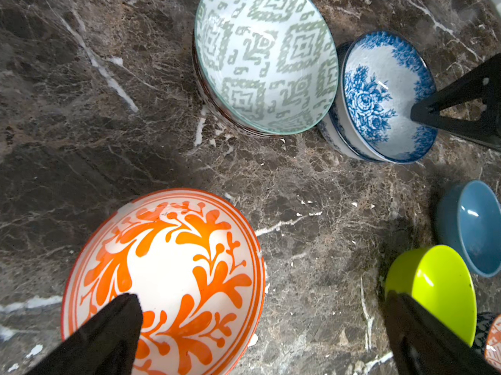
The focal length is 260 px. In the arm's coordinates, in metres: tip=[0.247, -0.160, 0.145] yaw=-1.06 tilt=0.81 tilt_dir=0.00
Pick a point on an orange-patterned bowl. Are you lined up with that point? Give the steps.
Orange-patterned bowl: pixel (176, 250)
Spot straight below the gripper: (193, 261)
Gap right in the picture ~ -0.013 m
Gap up in the picture ~ 0.008 m
Picture right, in the arm's axes = (cos(yaw), sin(yaw)) = (cos(-1.06), sin(-1.06)) = (0.489, -0.872)
Picture up, in the arm's axes = (-sin(yaw), cos(yaw)) = (0.872, 0.489)
Move = gap right * picture right + gap up * picture up = -0.013 * (0.489, -0.872) + 0.008 * (0.872, 0.489) = (0.001, 0.015) m
Target = tip + move = (0.247, -0.160) + (0.001, 0.015) = (0.248, -0.145) m
Length of the move = sqrt(0.001**2 + 0.015**2) = 0.015 m
Lined up (within 0.02 m)? 0.015 < 0.02, so yes
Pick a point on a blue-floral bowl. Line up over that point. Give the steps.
Blue-floral bowl: pixel (386, 77)
Spot straight below the gripper: (193, 261)
Gap right in the picture ~ 0.183 m
Gap up in the picture ~ 0.167 m
Picture right, in the arm's axes = (cos(yaw), sin(yaw)) = (cos(-1.06), sin(-1.06)) = (0.489, -0.872)
Picture up, in the arm's axes = (-sin(yaw), cos(yaw)) = (0.872, 0.489)
Move = gap right * picture right + gap up * picture up = 0.183 * (0.489, -0.872) + 0.167 * (0.872, 0.489) = (0.235, -0.078) m
Target = tip + move = (0.247, -0.160) + (0.235, -0.078) = (0.482, -0.238) m
Length of the move = sqrt(0.235**2 + (-0.078)**2) = 0.248 m
Already lined up (within 0.02 m)? 0.248 >= 0.02, so no
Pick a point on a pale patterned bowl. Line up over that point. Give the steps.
Pale patterned bowl: pixel (265, 43)
Spot straight below the gripper: (193, 261)
Gap right in the picture ~ 0.049 m
Gap up in the picture ~ 0.175 m
Picture right, in the arm's axes = (cos(yaw), sin(yaw)) = (cos(-1.06), sin(-1.06)) = (0.489, -0.872)
Picture up, in the arm's axes = (-sin(yaw), cos(yaw)) = (0.872, 0.489)
Move = gap right * picture right + gap up * picture up = 0.049 * (0.489, -0.872) + 0.175 * (0.872, 0.489) = (0.177, 0.043) m
Target = tip + move = (0.247, -0.160) + (0.177, 0.043) = (0.424, -0.117) m
Length of the move = sqrt(0.177**2 + 0.043**2) = 0.182 m
Already lined up (within 0.02 m)? 0.182 >= 0.02, so no
